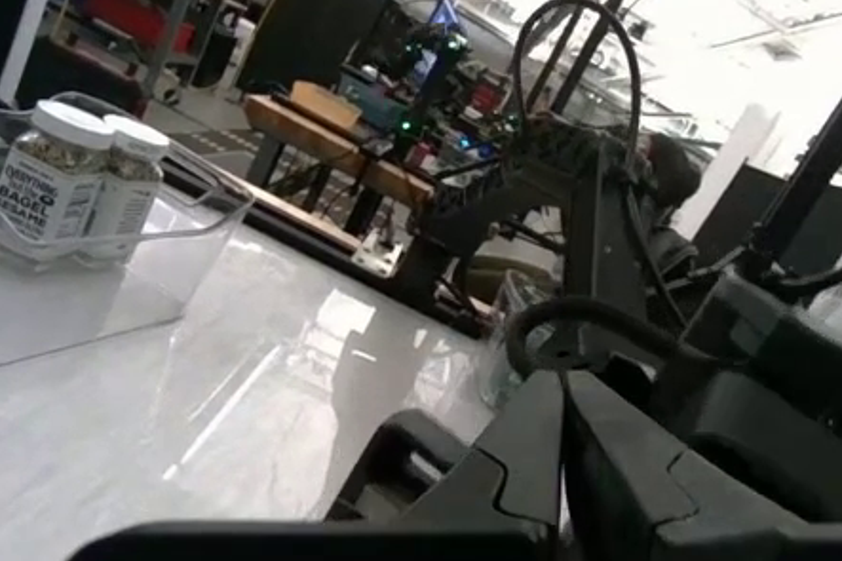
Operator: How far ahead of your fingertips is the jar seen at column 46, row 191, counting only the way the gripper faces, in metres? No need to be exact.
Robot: 0.31
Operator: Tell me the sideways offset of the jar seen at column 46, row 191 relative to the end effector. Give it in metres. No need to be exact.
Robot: left 0.32
